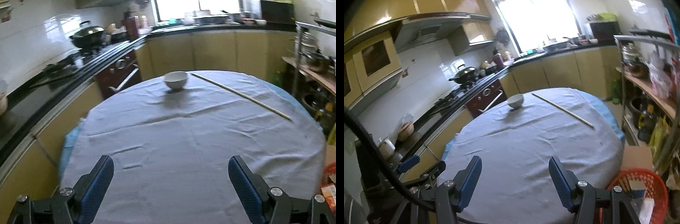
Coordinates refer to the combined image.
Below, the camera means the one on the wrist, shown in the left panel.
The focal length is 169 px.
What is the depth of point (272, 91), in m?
0.590
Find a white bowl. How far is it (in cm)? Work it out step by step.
Position in the image: (176, 80)
Edge pixels: (163, 80), (187, 80)
Size in the image = 187 − 163 = 24 px
Physical size ≈ 10.2 cm
Depth = focal length × physical size ÷ size in the image = 169 × 10.2 ÷ 24 = 71.8 cm
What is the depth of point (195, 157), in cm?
39.8
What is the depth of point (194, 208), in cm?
28.7
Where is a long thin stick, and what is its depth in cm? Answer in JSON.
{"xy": [241, 95], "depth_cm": 60.6}
